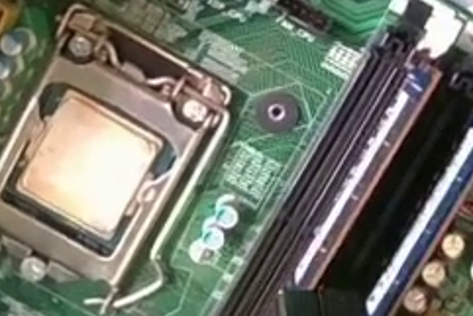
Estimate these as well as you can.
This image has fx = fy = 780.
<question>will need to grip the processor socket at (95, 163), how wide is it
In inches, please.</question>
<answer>2.0 in</answer>
